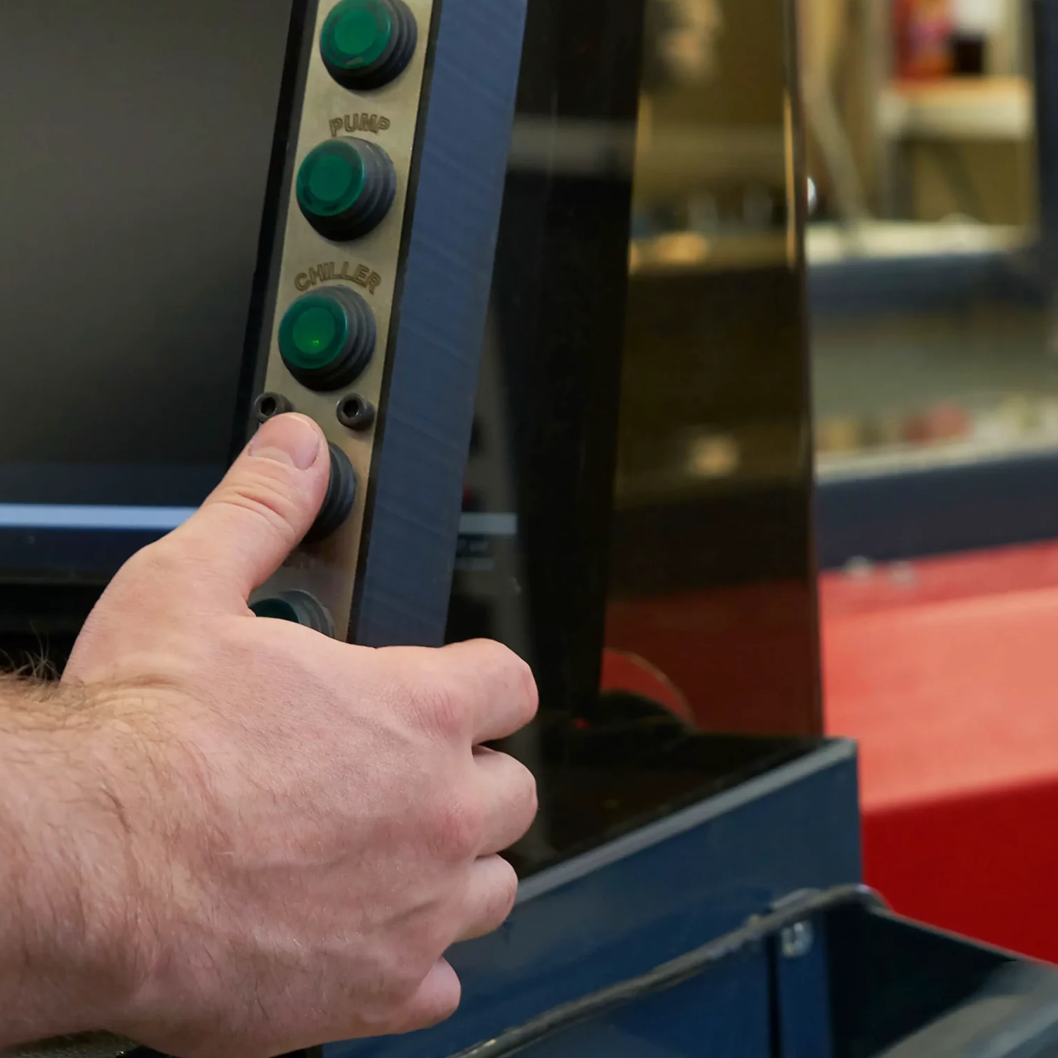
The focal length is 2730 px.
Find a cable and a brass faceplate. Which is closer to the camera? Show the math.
Cable: pixel (677, 968), depth ≈ 77.6 cm
Brass faceplate: pixel (353, 256), depth ≈ 68.1 cm
Comparison: 68.1 < 77.6
Closer to the camera: brass faceplate
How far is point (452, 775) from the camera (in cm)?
66.7
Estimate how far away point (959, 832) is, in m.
1.05
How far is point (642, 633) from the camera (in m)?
0.87
